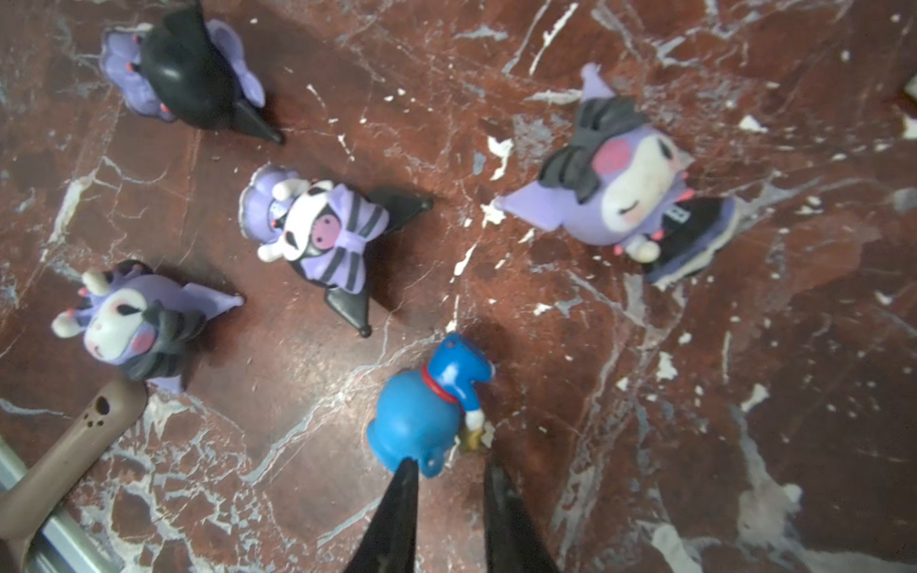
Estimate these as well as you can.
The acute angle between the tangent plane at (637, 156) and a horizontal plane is 6 degrees.
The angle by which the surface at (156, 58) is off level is 14 degrees.
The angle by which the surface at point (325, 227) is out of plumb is 81 degrees.
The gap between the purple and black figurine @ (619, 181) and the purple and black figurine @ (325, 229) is 2.6 centimeters.
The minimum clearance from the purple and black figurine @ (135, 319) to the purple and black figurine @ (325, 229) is 2.7 centimeters.
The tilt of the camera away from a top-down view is 10 degrees.
